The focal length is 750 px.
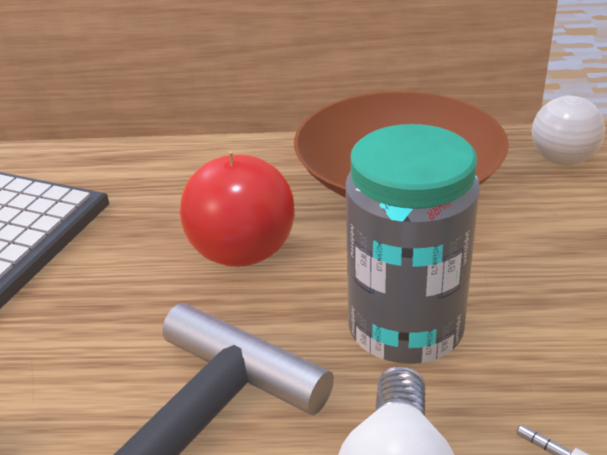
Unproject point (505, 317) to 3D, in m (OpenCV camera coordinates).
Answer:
(0.131, 0.058, 0.489)

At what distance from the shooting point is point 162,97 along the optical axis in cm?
102.4

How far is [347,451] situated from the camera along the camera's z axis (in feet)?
1.158

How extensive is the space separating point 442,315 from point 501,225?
0.526 feet

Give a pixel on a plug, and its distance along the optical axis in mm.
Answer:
(561, 452), 394 mm

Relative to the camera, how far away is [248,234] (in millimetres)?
499

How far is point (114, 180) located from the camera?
0.646m

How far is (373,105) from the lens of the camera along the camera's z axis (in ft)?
2.204

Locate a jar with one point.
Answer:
(410, 240)

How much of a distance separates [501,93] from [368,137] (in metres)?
0.645

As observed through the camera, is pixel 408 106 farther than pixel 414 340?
Yes

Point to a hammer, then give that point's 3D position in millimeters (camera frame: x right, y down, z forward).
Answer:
[218, 385], at (-48, 89, 422)

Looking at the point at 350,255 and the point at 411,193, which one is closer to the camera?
the point at 411,193

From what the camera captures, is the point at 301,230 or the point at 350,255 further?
the point at 301,230

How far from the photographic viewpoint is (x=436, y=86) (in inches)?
39.65

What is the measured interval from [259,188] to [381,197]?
0.130 meters

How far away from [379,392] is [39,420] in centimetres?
19.9

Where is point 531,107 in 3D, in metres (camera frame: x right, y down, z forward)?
(0.309, -0.163, 1.023)

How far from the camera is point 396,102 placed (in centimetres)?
67.3

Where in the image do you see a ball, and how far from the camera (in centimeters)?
[568, 131], 59.5 centimeters

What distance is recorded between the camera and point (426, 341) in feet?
1.449
